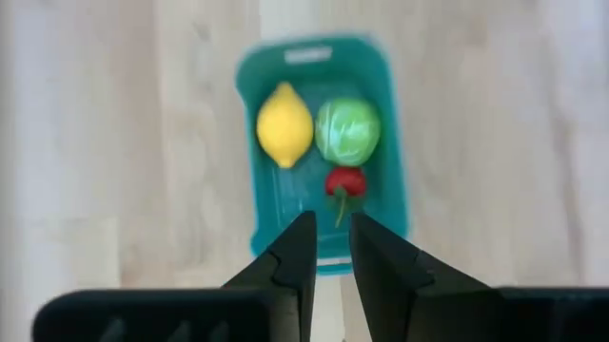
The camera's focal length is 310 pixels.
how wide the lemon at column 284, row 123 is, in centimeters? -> approx. 4.2 cm
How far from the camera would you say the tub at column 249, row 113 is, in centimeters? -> approx. 21.0 cm
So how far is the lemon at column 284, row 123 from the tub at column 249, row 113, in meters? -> approx. 0.029 m
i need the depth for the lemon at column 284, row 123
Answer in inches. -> approx. 7.8 in
